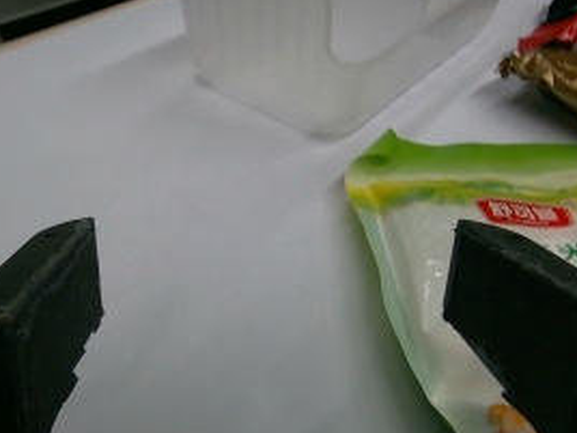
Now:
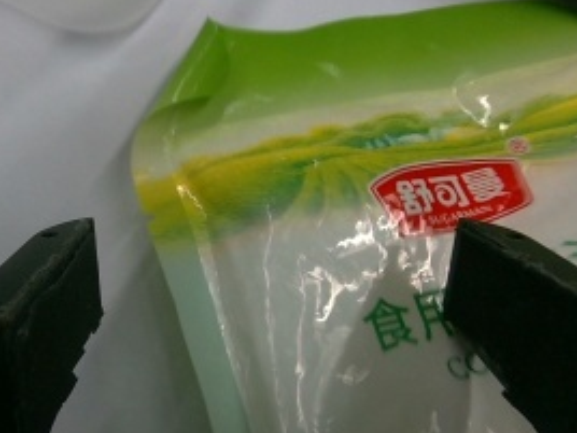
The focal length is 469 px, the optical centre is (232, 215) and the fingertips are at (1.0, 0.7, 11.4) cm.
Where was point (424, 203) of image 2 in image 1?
[505, 213]
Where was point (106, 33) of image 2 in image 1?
[333, 134]
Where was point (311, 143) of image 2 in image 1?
[440, 183]
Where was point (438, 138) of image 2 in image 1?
[517, 192]
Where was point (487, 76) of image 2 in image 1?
[555, 172]
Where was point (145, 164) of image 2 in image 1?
[351, 182]
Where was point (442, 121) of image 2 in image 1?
[522, 186]
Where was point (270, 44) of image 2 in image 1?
[423, 145]
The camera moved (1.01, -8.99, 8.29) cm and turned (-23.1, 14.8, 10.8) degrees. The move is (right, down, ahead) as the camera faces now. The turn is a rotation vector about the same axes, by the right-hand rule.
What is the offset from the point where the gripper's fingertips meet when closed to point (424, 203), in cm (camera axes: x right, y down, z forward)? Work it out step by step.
Match in image 1: (505, 213)
Lens distortion: small
With the camera's turn undone = (505, 213) rotated by (23.1, -14.8, -10.8) degrees = (357, -18)
Disparity in y = -18 - 203 = -221 px
Pixels from centre = -18 - 215 = -233 px
Depth = (focal length × move down - pixels from centre × move ahead) / disparity = (469 × (-8.99) - (-233) × 8.29) / (-221) = (-4216.31 - (-1931.57)) / (-221) = -2284.74 / (-221) = 10.3 cm
Right of the camera = (x - centre x) × depth / focal length = (424 - 232) × 10.3 / 469 = 4.2 cm
Down from the camera = (y - centre y) × depth / focal length = (203 - 215) × 10.3 / 469 = -0.3 cm
From the fingertips = (right, down, depth) - fingertips = (4.2, -0.3, 10.3) - (1.0, 0.7, 11.4) = (3.2, -1.0, -1.1) cm
Between the fingers? maybe
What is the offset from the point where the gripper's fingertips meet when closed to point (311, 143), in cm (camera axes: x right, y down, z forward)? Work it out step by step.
Match in image 1: (440, 183)
Lens distortion: small
With the camera's turn undone = (440, 183) rotated by (23.1, -14.8, -10.8) degrees = (295, -44)
Disparity in y = -44 - 143 = -187 px
Pixels from centre = -44 - 215 = -259 px
Depth = (focal length × move down - pixels from centre × move ahead) / disparity = (469 × (-8.99) - (-259) × 8.29) / (-187) = (-4216.31 - (-2147.11)) / (-187) = -2069.2 / (-187) = 11.1 cm
Right of the camera = (x - centre x) × depth / focal length = (311 - 232) × 11.1 / 469 = 1.9 cm
Down from the camera = (y - centre y) × depth / focal length = (143 - 215) × 11.1 / 469 = -1.7 cm
From the fingertips = (right, down, depth) - fingertips = (1.9, -1.7, 11.1) - (1.0, 0.7, 11.4) = (0.9, -2.4, -0.3) cm
Between the fingers? no
